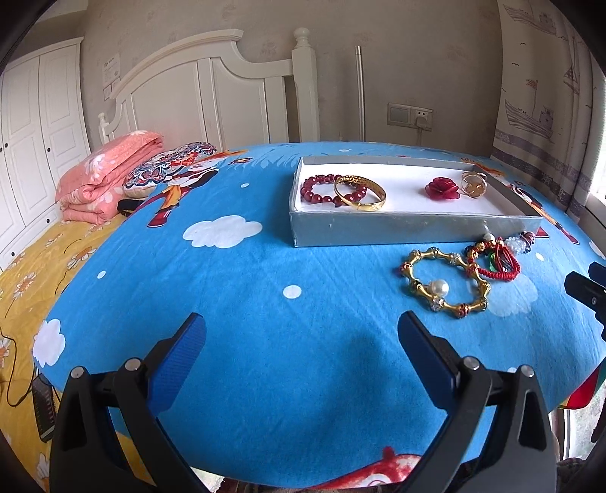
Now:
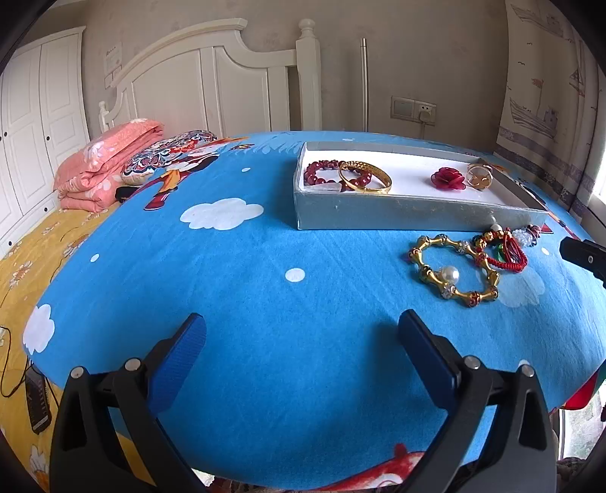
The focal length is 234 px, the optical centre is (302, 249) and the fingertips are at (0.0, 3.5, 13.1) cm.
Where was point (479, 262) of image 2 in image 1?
[470, 273]
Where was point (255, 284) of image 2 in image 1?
[255, 301]
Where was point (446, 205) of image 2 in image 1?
[438, 218]
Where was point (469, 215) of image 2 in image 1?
[461, 227]
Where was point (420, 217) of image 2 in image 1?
[413, 230]
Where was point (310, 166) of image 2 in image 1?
[307, 181]
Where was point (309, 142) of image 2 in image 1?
[306, 157]
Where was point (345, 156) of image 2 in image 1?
[341, 170]
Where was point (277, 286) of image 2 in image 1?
[276, 303]
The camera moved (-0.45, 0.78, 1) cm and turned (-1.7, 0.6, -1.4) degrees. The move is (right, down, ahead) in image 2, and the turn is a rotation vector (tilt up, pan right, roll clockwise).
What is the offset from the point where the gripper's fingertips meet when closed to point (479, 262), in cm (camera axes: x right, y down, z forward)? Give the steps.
Match in image 1: (470, 273)
Lens distortion: too large to triangulate
Depth ≈ 14.0 cm
Right of the camera ≈ 13.5 cm
Down from the camera ≈ 0.9 cm
Offset = (right, down, depth) - fingertips = (13.5, 0.9, 14.0) - (0.0, 3.5, 13.1) = (13.5, -2.6, 0.9) cm
Is that point where the fingertips would close? no
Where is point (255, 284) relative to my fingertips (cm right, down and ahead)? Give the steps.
Match in image 1: (255, 301)
Lens distortion: small
Corrected for the turn = (255, 301) rotated by (1.7, -0.6, 1.4) degrees = (252, 293)
Parallax in y = 293 - 284 = 9 px, too small to triangulate
Depth ≈ 14.4 cm
Right of the camera = (x - centre x) × depth / focal length = (255 - 302) × 14.4 / 234 = -2.9 cm
Down from the camera = (y - centre y) × depth / focal length = (284 - 249) × 14.4 / 234 = 2.2 cm
Offset = (right, down, depth) - fingertips = (-2.9, 2.2, 14.4) - (0.0, 3.5, 13.1) = (-2.9, -1.3, 1.3) cm
Is that point where the fingertips would close? no
